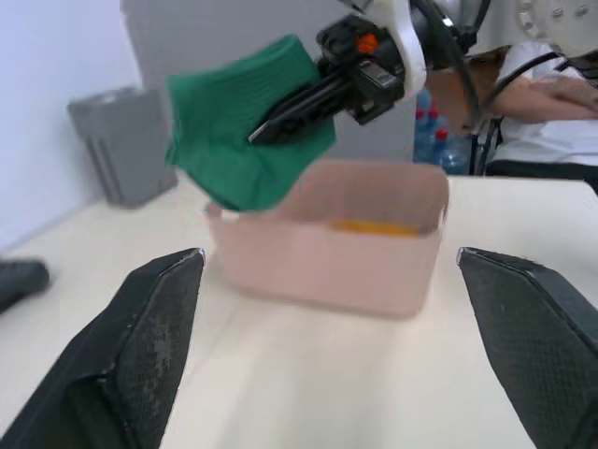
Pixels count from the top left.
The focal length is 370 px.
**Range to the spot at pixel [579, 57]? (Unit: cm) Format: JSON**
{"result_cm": 23.2}

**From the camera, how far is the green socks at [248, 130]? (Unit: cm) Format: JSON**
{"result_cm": 23.7}

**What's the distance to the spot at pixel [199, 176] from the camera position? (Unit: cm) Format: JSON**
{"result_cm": 23.9}

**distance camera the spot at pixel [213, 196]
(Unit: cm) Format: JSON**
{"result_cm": 24.9}

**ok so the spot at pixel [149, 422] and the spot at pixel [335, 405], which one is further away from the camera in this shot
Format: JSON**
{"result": "spot at pixel [335, 405]"}

